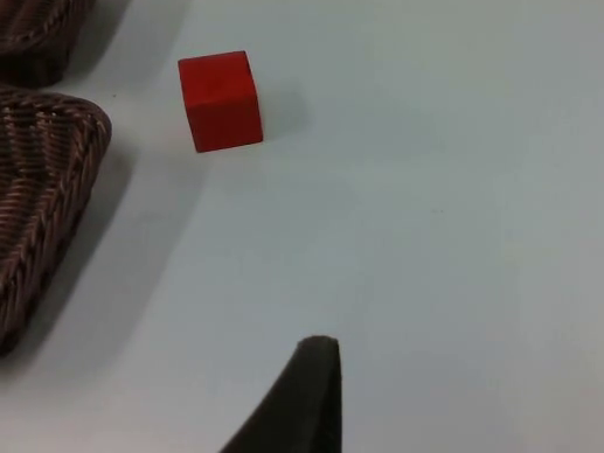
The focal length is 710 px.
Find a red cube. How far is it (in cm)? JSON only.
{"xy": [219, 91], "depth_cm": 49.0}
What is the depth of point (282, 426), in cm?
8.5
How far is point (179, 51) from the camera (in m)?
0.590
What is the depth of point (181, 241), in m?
0.467
